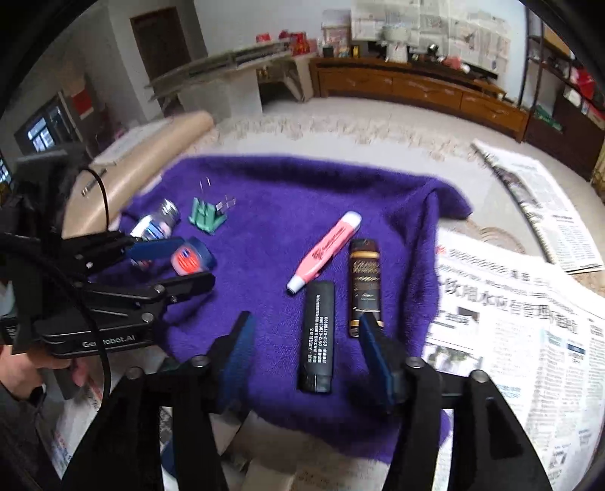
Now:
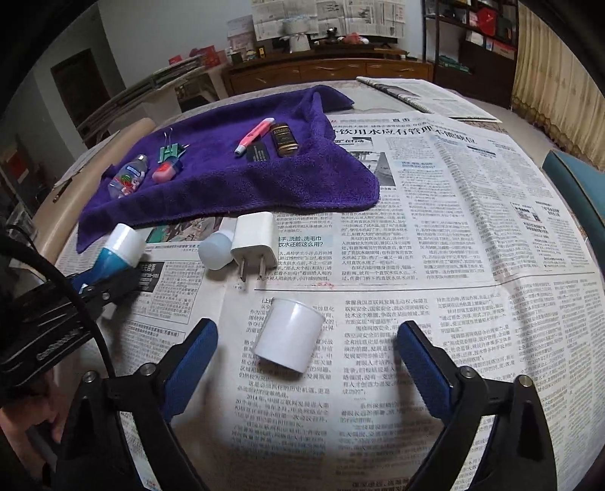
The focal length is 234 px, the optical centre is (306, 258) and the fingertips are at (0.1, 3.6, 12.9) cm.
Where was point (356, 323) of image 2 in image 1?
out of view
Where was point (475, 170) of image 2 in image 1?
[553, 400]
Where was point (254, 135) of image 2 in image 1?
[324, 258]
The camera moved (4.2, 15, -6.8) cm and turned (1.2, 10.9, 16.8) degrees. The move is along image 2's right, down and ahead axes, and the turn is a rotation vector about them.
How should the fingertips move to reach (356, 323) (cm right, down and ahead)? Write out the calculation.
In image 1: out of view, so can't triangulate
Depth ≈ 12.5 cm
Right of the camera ≈ 2.8 cm
Down from the camera ≈ 3.7 cm
Offset = (right, down, depth) - fingertips = (2.8, 3.7, 12.5) - (0.1, 3.6, 12.9) = (2.7, 0.1, -0.4) cm
Between the fingers? maybe
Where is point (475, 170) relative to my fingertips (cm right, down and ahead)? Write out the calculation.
In image 1: (553, 400)
Lens distortion: too large to triangulate
Depth ≈ 18.3 cm
Right of the camera ≈ 17.6 cm
Down from the camera ≈ -9.1 cm
Offset = (right, down, depth) - fingertips = (17.6, -9.1, 18.3) - (0.1, 3.6, 12.9) = (17.5, -12.7, 5.4) cm
Between the fingers? no
